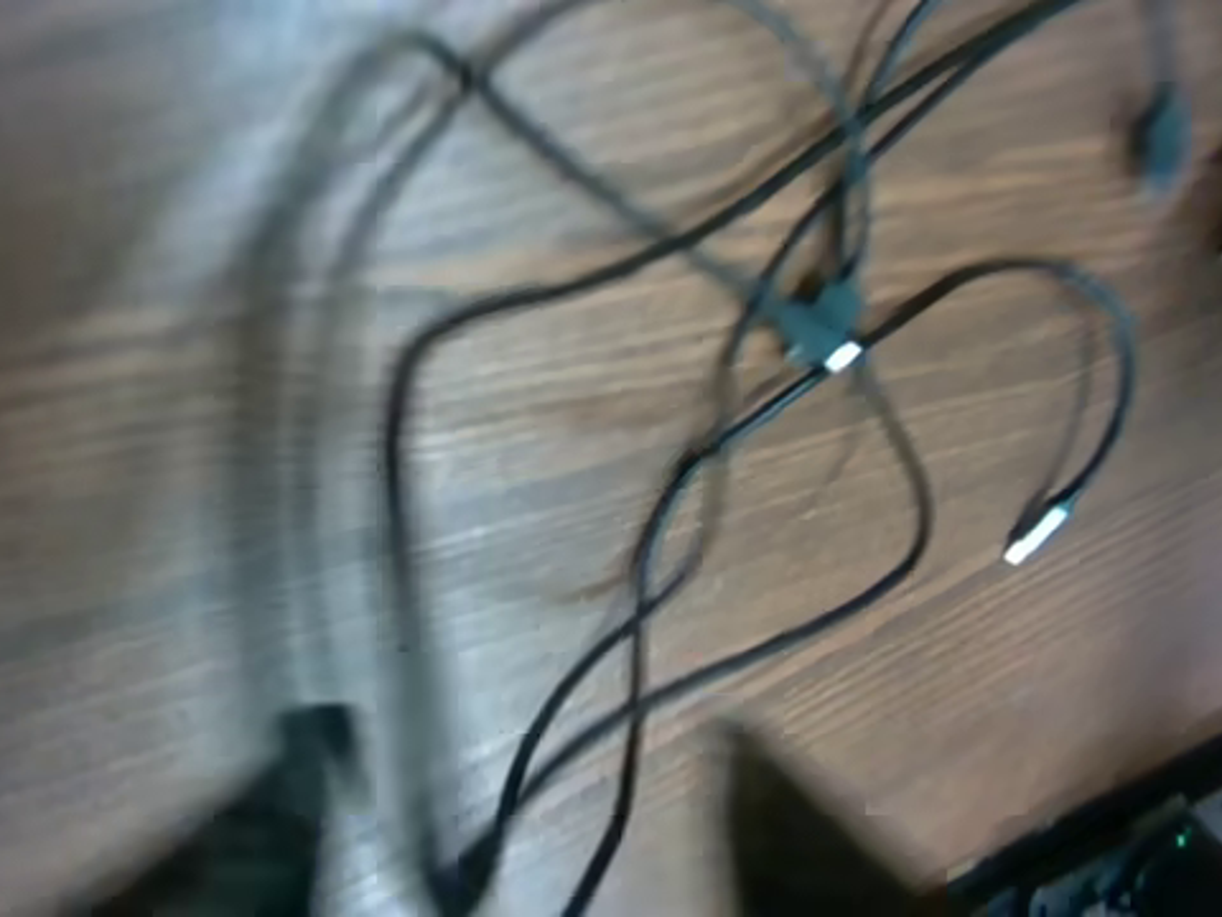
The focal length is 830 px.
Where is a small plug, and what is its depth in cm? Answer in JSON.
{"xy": [1159, 143], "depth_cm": 30.7}
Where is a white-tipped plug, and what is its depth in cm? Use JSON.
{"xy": [1029, 536], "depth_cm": 35.9}
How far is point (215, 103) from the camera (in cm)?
18.8
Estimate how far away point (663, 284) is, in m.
0.25
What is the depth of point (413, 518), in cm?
24.4
